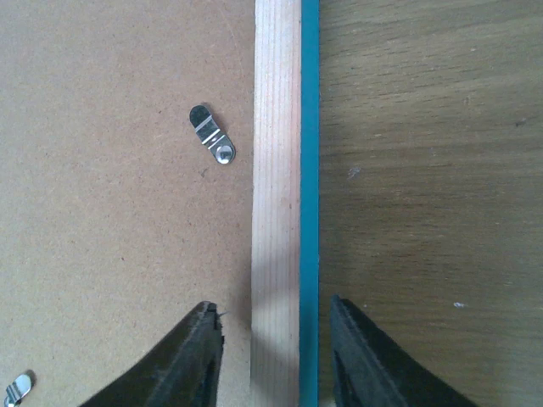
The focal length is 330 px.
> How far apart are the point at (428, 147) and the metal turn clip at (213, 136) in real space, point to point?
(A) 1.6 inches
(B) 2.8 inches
B
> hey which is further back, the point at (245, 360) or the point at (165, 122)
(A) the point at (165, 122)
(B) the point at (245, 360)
A
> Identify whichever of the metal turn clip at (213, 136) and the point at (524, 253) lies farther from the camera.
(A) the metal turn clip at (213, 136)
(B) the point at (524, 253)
A
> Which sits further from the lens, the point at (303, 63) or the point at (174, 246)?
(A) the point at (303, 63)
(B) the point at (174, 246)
B
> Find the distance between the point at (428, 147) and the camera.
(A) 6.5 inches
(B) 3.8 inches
B
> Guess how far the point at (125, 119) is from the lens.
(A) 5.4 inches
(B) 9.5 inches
A
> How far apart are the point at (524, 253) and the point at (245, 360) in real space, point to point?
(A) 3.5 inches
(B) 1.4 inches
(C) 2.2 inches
A
